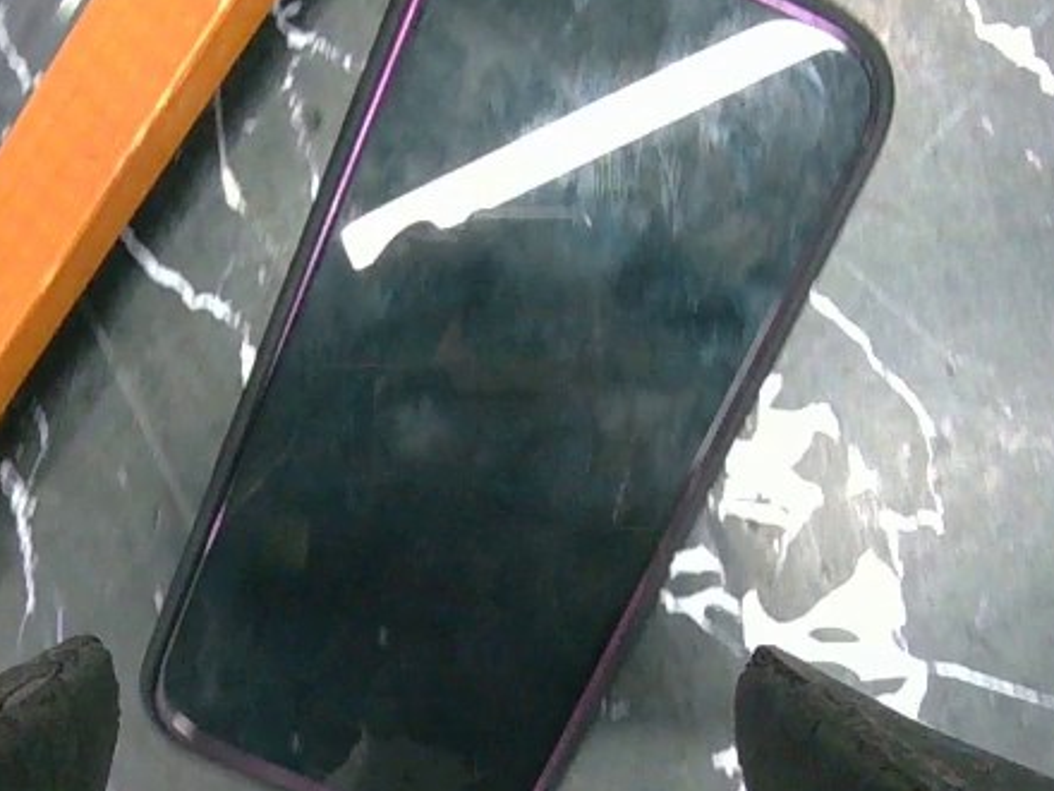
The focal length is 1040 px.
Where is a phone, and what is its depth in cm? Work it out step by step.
Location: (616, 123)
Endpoints: (289, 279), (718, 465)
Size in the image = sqrt((718 - 289)**2 + (465 - 279)**2) = 468 px
Actual size ~ 7.5 cm
Distance from the camera = focal length * actual size / size in the image = 1040 * 7.5 / 468 = 16.7 cm
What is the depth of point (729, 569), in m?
0.18
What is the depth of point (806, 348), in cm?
17.0
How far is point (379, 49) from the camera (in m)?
0.15
